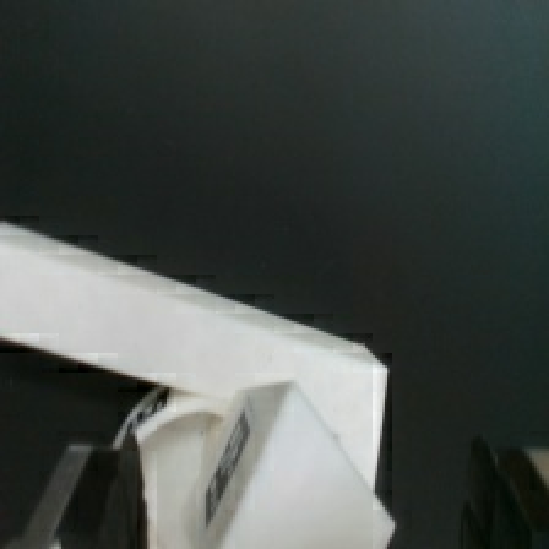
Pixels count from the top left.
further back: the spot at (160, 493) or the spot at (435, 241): the spot at (435, 241)
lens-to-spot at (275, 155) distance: 189 mm
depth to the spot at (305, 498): 96 mm
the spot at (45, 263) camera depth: 143 mm
